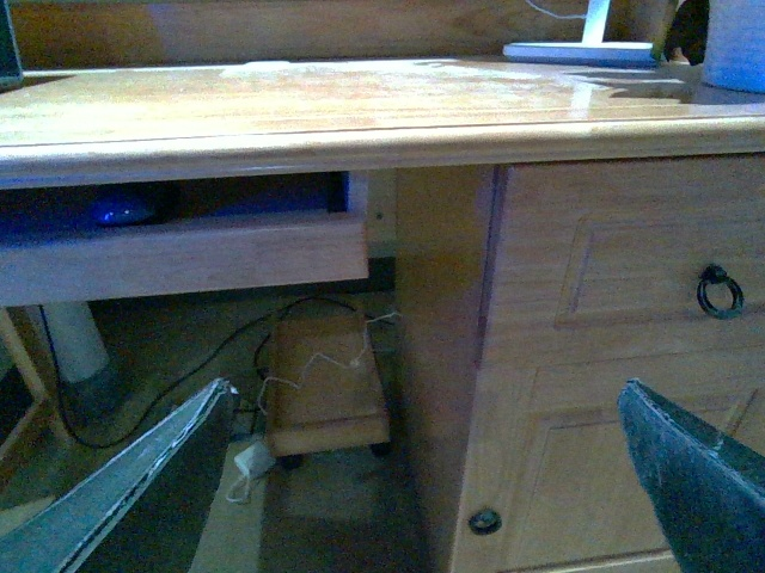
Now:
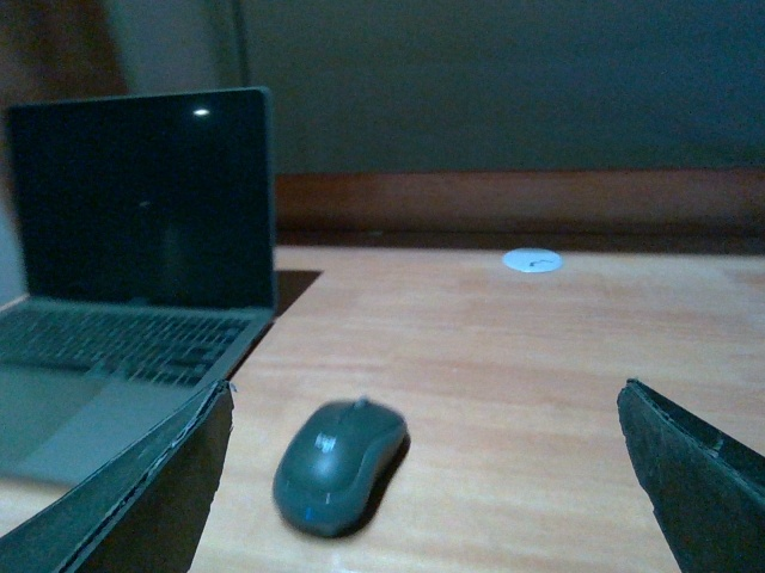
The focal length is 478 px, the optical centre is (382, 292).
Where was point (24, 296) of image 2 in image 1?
out of view
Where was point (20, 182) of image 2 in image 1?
out of view
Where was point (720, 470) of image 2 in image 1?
on the gripper
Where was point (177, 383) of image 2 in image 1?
out of view
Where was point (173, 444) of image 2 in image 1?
on the gripper
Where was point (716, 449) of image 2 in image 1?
on the gripper
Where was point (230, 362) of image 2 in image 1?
out of view
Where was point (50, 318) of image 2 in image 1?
out of view
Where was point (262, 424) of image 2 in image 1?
out of view
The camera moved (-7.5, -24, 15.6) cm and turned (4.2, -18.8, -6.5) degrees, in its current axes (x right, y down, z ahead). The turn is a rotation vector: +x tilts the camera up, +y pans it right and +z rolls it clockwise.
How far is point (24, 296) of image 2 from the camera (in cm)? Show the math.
Same point in image 1: out of view, so can't triangulate
Depth by eye ~ 52.5 cm
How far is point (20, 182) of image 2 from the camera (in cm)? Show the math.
Same point in image 1: out of view, so can't triangulate
Depth by eye ~ 50.9 cm
